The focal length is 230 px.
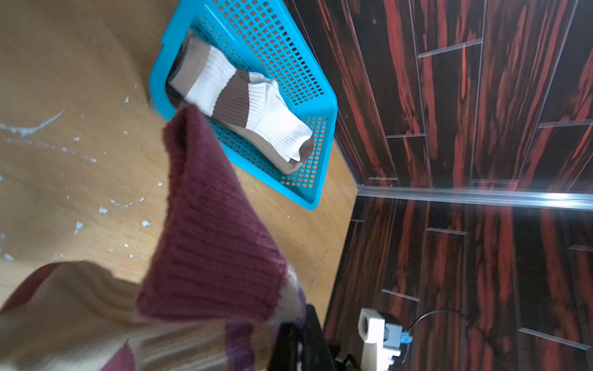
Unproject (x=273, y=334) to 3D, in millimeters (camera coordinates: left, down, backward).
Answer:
(10, 60, -99)

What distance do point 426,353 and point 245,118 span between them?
778 millimetres

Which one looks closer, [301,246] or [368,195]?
[301,246]

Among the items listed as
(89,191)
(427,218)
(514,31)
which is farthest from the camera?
(427,218)

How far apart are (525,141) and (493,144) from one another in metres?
0.060

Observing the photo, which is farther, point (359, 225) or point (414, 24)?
point (359, 225)

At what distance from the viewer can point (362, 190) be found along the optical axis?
100.2 centimetres

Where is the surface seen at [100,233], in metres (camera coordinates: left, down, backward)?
(0.236, 0.054, -0.273)

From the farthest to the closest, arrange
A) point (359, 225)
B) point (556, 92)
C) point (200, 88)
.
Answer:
1. point (359, 225)
2. point (556, 92)
3. point (200, 88)

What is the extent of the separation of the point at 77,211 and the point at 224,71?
24.0cm

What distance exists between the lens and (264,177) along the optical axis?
35.0cm

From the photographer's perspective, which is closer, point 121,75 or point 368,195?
point 121,75

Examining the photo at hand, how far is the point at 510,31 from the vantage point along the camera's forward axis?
0.410 m

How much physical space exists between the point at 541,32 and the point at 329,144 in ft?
1.303

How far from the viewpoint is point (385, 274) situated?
2.697 ft

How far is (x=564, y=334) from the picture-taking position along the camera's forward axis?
57.3 cm

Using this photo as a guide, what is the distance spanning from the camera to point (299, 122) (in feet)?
1.564

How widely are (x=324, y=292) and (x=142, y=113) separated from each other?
2.320 ft

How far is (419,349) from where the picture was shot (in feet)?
2.251

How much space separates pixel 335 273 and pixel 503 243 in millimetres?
519

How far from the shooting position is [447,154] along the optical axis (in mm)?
711

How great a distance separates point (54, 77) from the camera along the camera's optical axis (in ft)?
0.767

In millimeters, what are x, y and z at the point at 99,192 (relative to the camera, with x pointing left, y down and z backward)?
(234, 8, -270)
